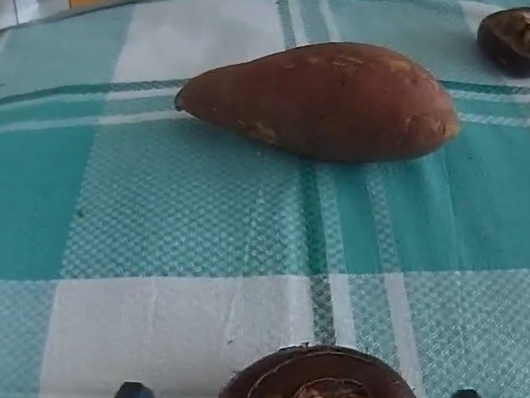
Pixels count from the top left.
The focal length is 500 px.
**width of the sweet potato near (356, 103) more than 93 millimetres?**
Nope.

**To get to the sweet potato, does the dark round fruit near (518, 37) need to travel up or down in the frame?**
Down.

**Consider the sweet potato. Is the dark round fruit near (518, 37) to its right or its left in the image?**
Right.

